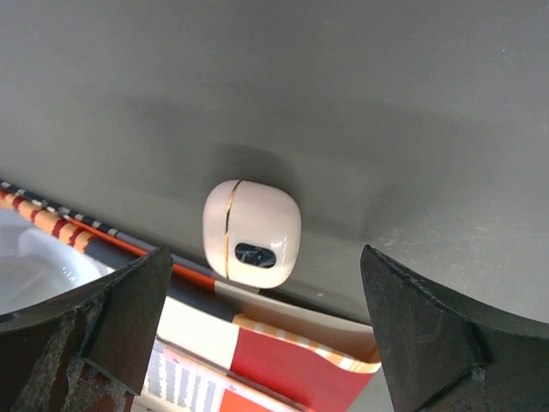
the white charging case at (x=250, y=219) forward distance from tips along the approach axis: 7 mm
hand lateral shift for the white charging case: 6 mm left
